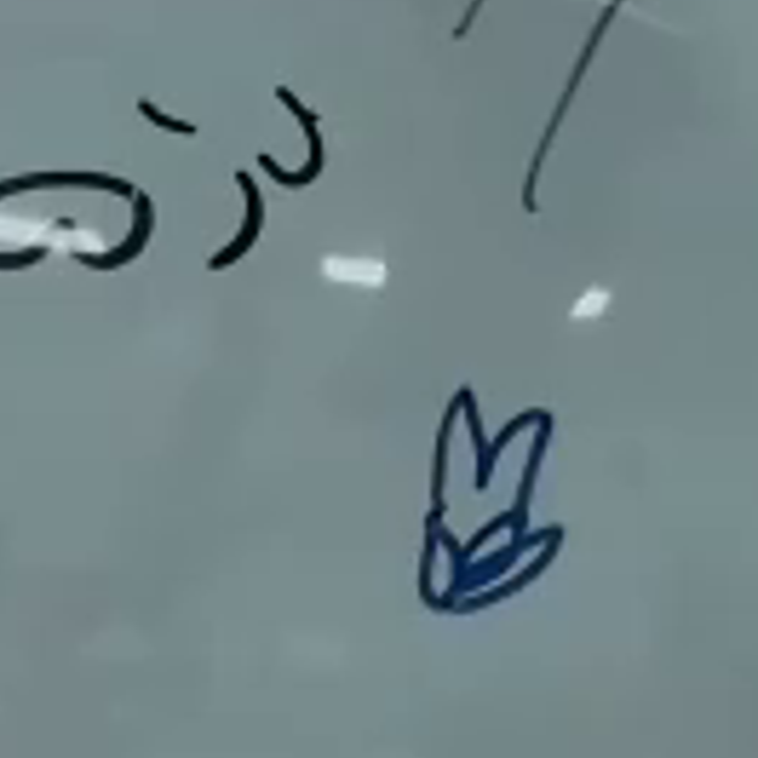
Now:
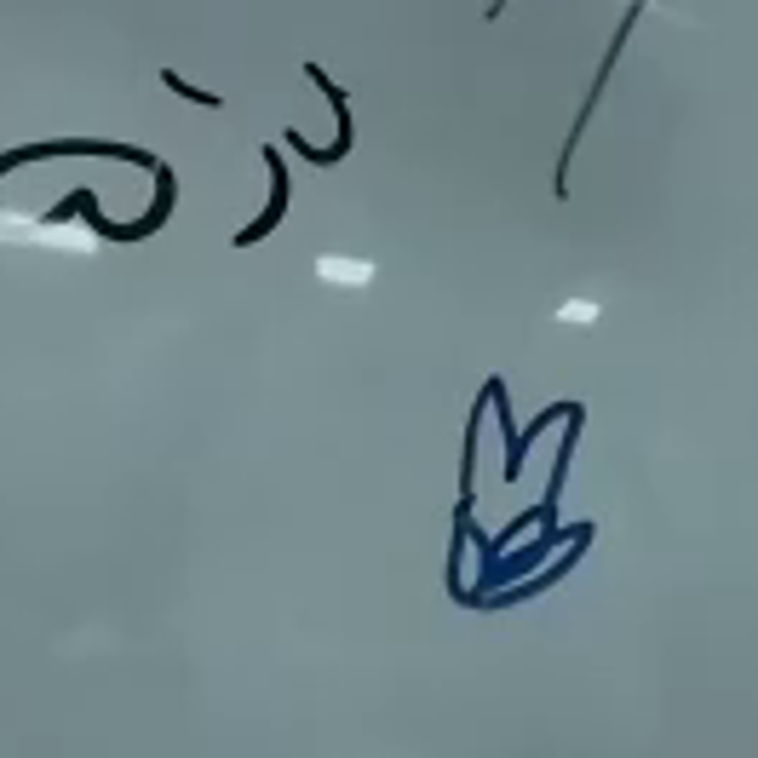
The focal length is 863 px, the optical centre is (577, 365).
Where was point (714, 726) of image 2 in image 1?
[695, 723]
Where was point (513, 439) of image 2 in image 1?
[483, 448]
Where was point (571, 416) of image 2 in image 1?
[540, 424]
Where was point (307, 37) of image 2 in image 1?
[277, 62]
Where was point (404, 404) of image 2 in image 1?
[379, 417]
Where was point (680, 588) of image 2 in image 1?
[649, 589]
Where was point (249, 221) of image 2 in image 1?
[224, 245]
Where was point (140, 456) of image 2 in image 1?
[123, 474]
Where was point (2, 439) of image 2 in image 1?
out of view
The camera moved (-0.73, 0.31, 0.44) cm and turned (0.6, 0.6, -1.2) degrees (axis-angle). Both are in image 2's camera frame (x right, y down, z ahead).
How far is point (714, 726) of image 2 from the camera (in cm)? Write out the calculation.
In image 1: (695, 723)
Lens distortion: too large to triangulate
Depth ≈ 13.8 cm
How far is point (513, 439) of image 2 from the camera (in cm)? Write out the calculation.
In image 1: (483, 448)
Lens distortion: small
Corrected for the turn = (483, 448) rotated by (-0.6, -0.6, 1.2) degrees = (472, 455)
Disparity in x = 472 − 513 = -41 px
Pixels from centre = 472 − 577 = -105 px
Depth = (focal length × move right − pixels from centre × move ahead) / disparity = (863 × (-0.73) − (-105) × 0.44) / (-41) = (-629.99 − (-46.2)) / (-41) = -583.79 / (-41) = 14.2 cm
